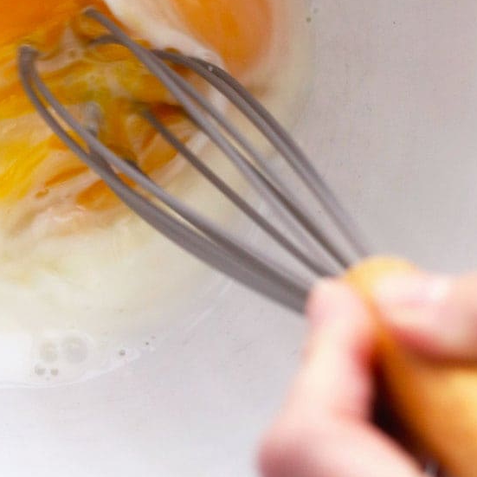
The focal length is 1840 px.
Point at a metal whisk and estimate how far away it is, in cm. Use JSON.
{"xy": [251, 158], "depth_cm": 40.9}
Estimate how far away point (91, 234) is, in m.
0.46
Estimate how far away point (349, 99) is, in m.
0.43
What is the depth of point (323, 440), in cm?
31.0
